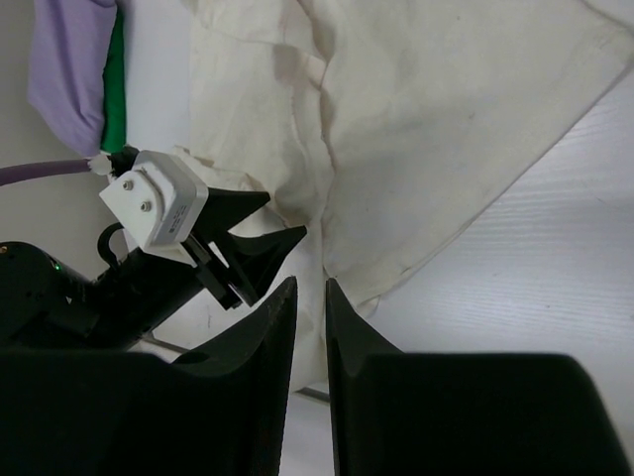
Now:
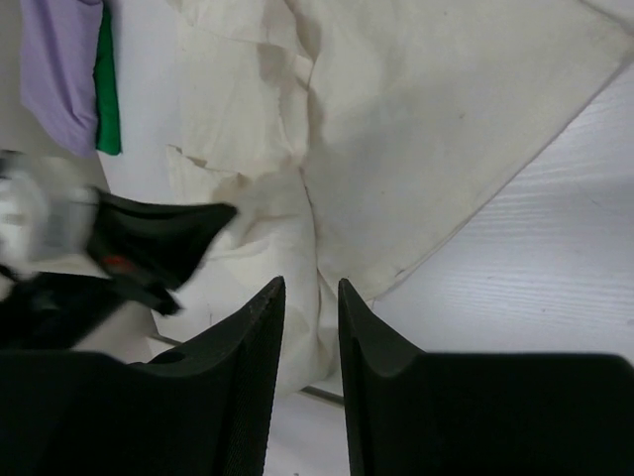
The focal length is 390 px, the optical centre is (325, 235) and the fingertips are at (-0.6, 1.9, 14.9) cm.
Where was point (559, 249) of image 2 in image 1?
[564, 245]
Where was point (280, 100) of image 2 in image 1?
[294, 99]
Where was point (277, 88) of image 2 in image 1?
[291, 88]
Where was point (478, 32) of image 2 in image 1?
[489, 35]
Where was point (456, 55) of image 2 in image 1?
[466, 57]
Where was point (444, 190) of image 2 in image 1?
[451, 188]
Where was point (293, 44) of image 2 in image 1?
[308, 45]
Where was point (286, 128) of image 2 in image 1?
[299, 127]
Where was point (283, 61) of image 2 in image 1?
[298, 62]
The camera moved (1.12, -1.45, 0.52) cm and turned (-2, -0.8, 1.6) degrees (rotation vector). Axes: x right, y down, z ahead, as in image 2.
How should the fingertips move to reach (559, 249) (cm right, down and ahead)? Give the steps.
In image 1: (564, 245)
Lens distortion: small
Corrected for the turn = (564, 245) rotated by (2, 0.8, -1.6) degrees = (572, 225)
Parallax in y = 225 - 249 = -24 px
Pixels from centre = 225 - 235 = -10 px
Depth = (focal length · move down - pixels from centre · move ahead) / parallax = (390 · (-1.45) - (-10) · 0.52) / (-24) = (-565.5 - (-5.2)) / (-24) = -560.3 / (-24) = 23.3 cm
Right of the camera ≈ 14.1 cm
Down from the camera ≈ 0.9 cm
From the fingertips = (right, down, depth) - fingertips = (14.1, 0.9, 23.3) - (-0.6, 1.9, 14.9) = (14.7, -1.0, 8.4) cm
Between the fingers? no
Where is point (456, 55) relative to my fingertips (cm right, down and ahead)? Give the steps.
In image 1: (466, 57)
Lens distortion: small
Corrected for the turn = (466, 57) rotated by (2, 0.8, -1.6) degrees = (469, 35)
Parallax in y = 35 - 55 = -20 px
Pixels from centre = 35 - 235 = -200 px
Depth = (focal length · move down - pixels from centre · move ahead) / parallax = (390 · (-1.45) - (-200) · 0.52) / (-20) = (-565.5 - (-104)) / (-20) = -461.5 / (-20) = 23.1 cm
Right of the camera = (x - centre x) · depth / focal length = (456 - 325) · 23.1 / 390 = 7.8 cm
Down from the camera = (y - centre y) · depth / focal length = (55 - 235) · 23.1 / 390 = -10.7 cm
From the fingertips = (right, down, depth) - fingertips = (7.8, -10.7, 23.1) - (-0.6, 1.9, 14.9) = (8.4, -12.6, 8.2) cm
Between the fingers? no
